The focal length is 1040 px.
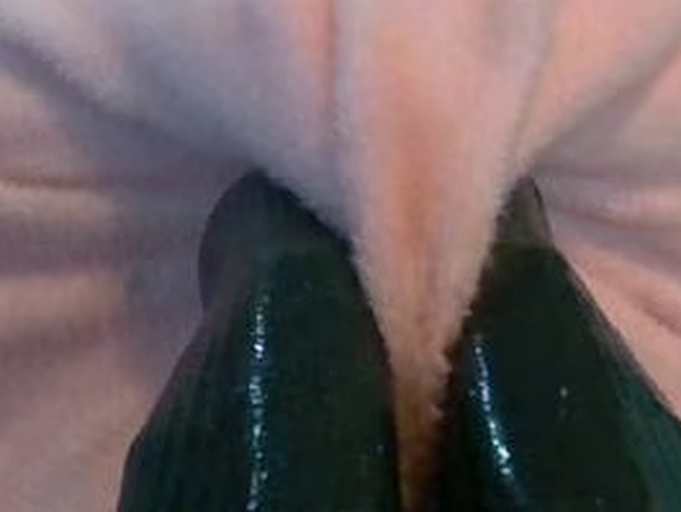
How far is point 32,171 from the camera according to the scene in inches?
4.26

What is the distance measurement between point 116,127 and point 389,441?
0.053m

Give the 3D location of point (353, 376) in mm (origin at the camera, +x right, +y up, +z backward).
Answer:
(1, -7, -64)

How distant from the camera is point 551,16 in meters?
0.091

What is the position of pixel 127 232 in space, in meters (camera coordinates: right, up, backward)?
(-0.022, 0.002, -0.108)

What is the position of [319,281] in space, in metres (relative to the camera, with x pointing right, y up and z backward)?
(-0.001, -0.002, -0.068)

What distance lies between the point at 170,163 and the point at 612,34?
0.143ft

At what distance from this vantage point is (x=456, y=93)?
7.7 cm

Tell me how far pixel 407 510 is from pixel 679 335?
0.066m

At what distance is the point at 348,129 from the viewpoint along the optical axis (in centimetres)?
7.5

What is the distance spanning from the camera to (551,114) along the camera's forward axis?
0.087 meters

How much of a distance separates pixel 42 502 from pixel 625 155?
0.067 meters

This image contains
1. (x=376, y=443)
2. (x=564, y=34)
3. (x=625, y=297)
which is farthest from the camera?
(x=625, y=297)

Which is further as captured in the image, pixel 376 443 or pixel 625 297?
pixel 625 297

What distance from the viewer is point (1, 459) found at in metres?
0.107

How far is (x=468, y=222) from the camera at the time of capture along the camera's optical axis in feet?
0.234

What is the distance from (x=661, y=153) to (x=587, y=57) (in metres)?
0.021

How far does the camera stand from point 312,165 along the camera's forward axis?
3.01 inches

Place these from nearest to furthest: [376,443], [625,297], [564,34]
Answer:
[376,443], [564,34], [625,297]

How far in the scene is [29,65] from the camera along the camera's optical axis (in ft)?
0.352

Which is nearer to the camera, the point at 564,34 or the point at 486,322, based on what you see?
the point at 486,322

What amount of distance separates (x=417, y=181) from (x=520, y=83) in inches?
0.59

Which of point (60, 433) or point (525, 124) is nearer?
point (525, 124)
